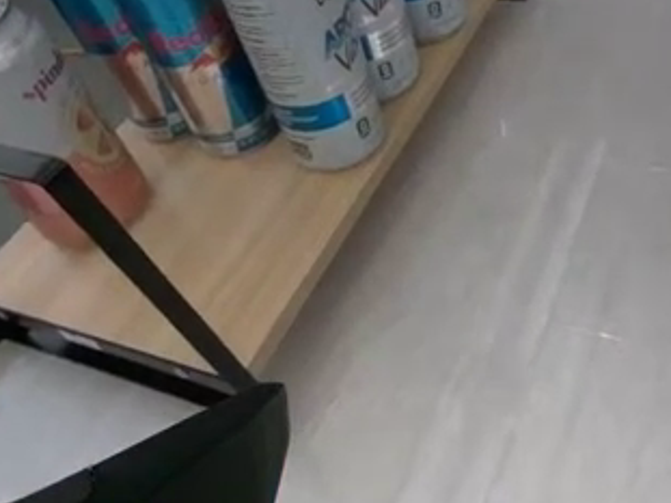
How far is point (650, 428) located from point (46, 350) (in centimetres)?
34.0

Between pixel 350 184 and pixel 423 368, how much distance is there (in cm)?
10.9

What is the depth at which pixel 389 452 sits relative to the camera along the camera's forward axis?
0.328m

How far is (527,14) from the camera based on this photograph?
537 millimetres

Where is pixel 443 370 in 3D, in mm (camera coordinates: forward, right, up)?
(349, 55, -60)

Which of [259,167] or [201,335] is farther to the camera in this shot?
[259,167]

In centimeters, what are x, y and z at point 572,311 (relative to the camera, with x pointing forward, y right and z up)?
(34.7, 12.3, -3.1)

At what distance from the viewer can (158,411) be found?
15.24 inches

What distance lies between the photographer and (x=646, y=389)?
307mm

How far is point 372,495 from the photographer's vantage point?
317 millimetres

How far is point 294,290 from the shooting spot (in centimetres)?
35.0

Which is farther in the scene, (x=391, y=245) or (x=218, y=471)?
(x=391, y=245)

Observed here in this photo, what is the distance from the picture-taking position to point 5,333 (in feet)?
1.494

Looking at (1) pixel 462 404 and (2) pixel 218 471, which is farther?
(1) pixel 462 404

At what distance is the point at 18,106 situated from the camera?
35.5 cm

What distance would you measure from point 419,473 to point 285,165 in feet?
0.635

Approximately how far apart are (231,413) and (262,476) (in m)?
0.011

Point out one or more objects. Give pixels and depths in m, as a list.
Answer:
- shelf (221,219): 0.402 m
